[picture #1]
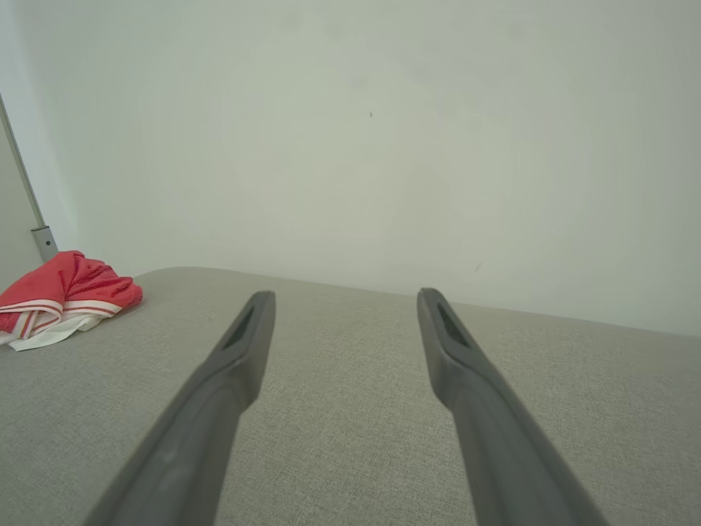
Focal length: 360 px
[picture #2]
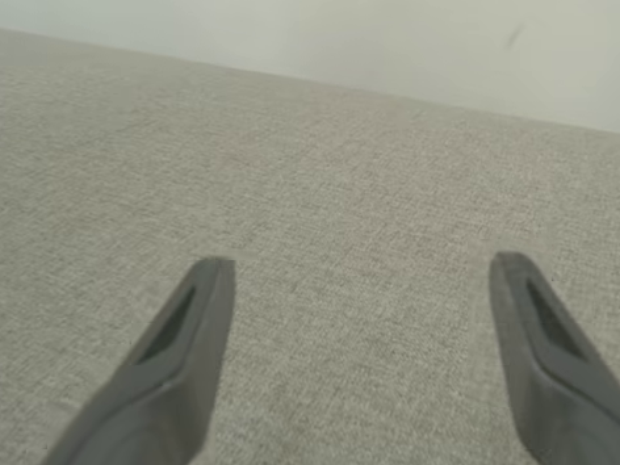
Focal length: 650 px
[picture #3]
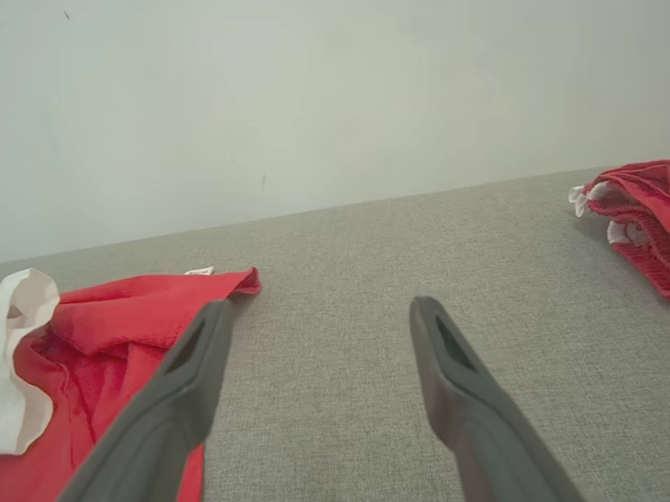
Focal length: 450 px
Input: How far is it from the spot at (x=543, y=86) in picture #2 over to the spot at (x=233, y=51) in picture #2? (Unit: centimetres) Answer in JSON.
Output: {"estimate_cm": 26.3}
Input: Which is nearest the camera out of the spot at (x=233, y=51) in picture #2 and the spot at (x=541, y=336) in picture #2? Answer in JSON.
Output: {"estimate": "spot at (x=541, y=336) in picture #2"}
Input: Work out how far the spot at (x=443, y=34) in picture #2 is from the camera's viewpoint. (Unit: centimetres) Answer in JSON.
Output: {"estimate_cm": 46.4}
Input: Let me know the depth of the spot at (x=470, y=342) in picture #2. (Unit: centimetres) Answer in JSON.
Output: {"estimate_cm": 16.3}
